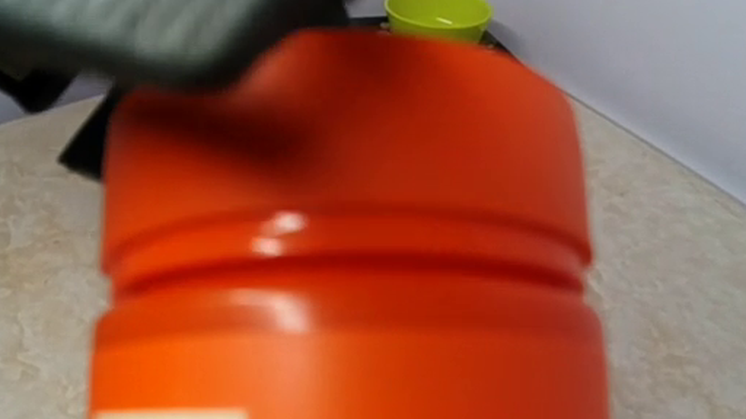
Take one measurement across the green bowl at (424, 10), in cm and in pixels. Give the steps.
Real span ≈ 11.2 cm
Edges: (386, 6), (490, 18)
Span in the image = √((490 - 386)² + (18 - 6)²) = 105 px
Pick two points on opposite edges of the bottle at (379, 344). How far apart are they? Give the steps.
Real span ≈ 4.3 cm
Edges: (96, 344), (602, 344)
Span in the image = 602 - 96 = 506 px
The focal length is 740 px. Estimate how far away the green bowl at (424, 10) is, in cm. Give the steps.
Distance from the camera = focal length × real span / span in the image = 740 × 11.2 / 105 = 78.9 cm
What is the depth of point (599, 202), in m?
0.604
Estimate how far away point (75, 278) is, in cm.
51.0
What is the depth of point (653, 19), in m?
0.661
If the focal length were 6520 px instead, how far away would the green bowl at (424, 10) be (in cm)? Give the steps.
Distance from the camera = focal length × real span / span in the image = 6520 × 11.2 / 105 = 695.5 cm
